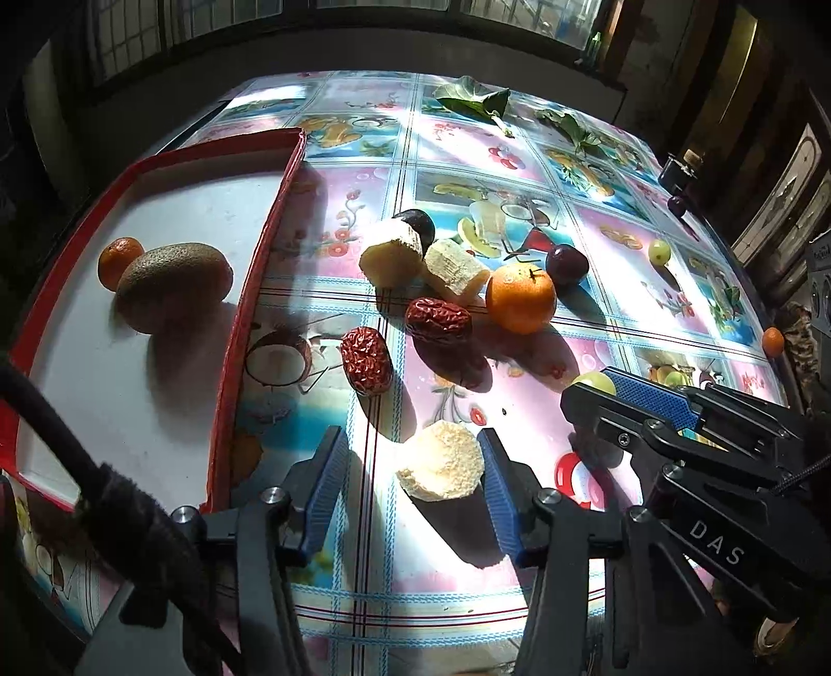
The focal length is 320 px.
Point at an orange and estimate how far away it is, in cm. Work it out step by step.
Position in the image: (520, 297)
Endpoints: (520, 262), (520, 334)
Apparent size = 334 - 262 = 72 px
Actual size ≈ 3.4 cm
Distance = focal length · actual size / apparent size = 320 · 3.4 / 72 = 15.1 cm
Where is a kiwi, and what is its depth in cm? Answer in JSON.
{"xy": [177, 282], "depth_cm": 11.0}
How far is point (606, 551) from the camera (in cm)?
5.8
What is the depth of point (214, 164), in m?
0.208
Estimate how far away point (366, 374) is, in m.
0.122
